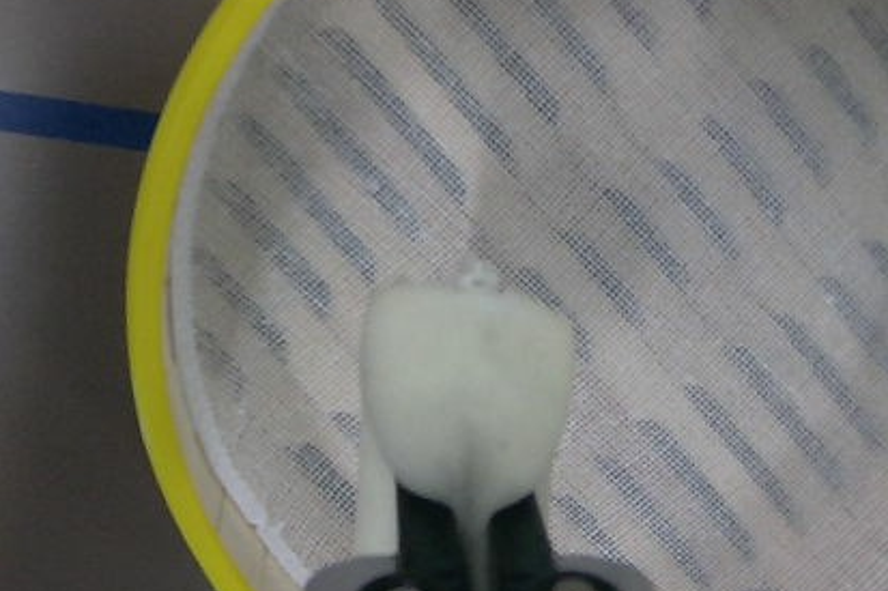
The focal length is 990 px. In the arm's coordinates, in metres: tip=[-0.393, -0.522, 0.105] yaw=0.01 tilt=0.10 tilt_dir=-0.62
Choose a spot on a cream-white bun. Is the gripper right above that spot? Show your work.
Cream-white bun: at (467, 370)
Where the gripper would land: (399, 316)
Gap right in the picture ≈ 0.000 m
Gap up in the picture ≈ 0.028 m, ignoring height (the point only appears below the landing spot because of the viewpoint)
Picture right, in the arm's axes = (cos(yaw), sin(yaw)) = (cos(0.01), sin(0.01)) = (1.000, 0.010)
Picture up, in the arm's axes = (-sin(yaw), cos(yaw)) = (-0.010, 1.000)
Move = gap right × picture right + gap up × picture up = 0.000 × (1.000, 0.010) + 0.028 × (-0.010, 1.000) = (0.000, 0.028) m
Target = tip + move = (-0.393, -0.522) + (0.000, 0.028) = (-0.393, -0.494) m
Length of the move = √(0.000² + 0.028²) = 0.028 m
Lined up (within 0.02 m)? 0.028 ≥ 0.02, so no
